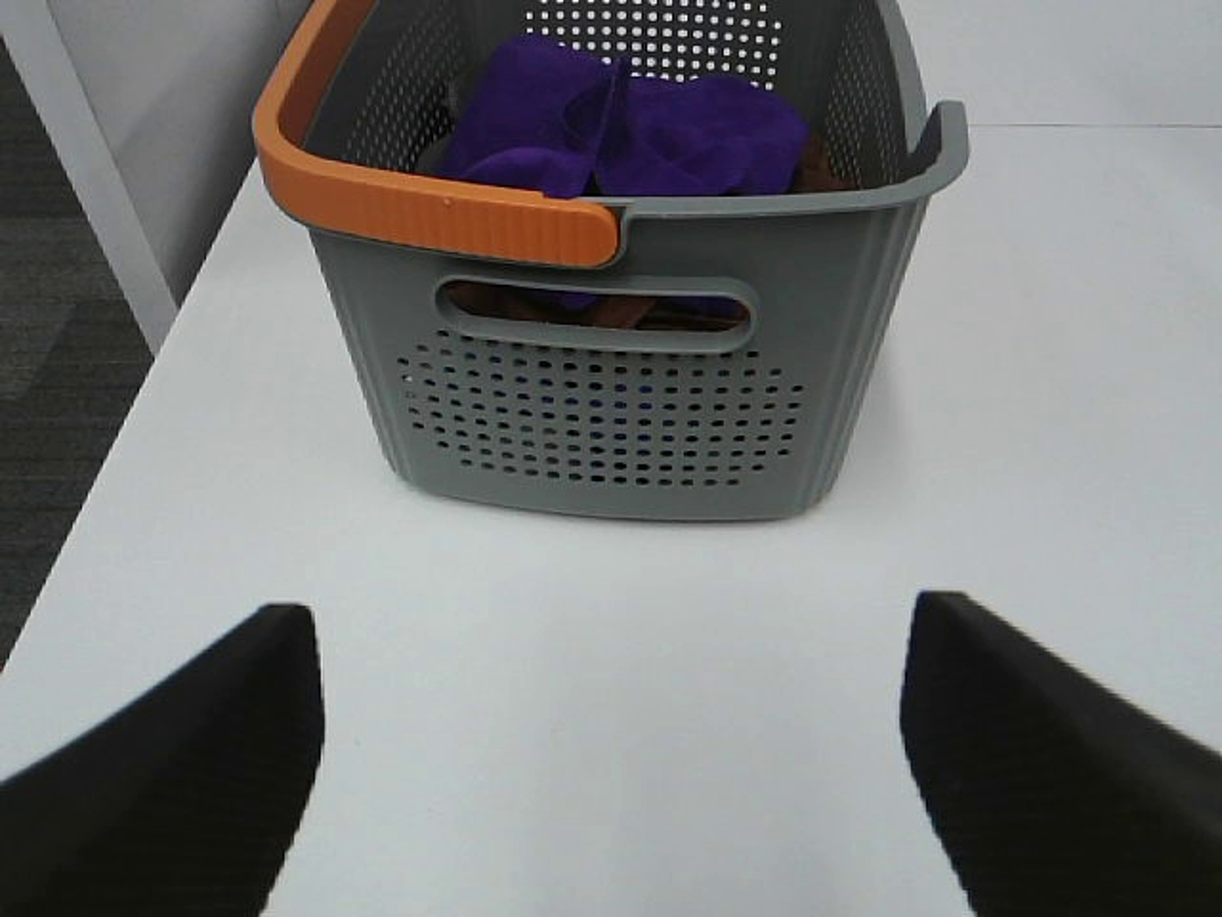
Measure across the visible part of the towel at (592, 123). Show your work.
Real span ≈ 19.7 cm
Endpoints: (466, 101), (801, 161)
Apparent span = √((801 − 466)² + (161 − 101)²) = 340 px
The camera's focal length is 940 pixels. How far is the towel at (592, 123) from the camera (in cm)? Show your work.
Depth = focal length × real span / apparent span = 940 × 19.7 / 340 = 54.5 cm
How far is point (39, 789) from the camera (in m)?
0.076
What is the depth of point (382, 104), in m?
0.494
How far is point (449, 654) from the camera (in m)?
0.413
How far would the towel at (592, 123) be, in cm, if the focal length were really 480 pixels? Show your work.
Depth = focal length × real span / apparent span = 480 × 19.7 / 340 = 27.8 cm
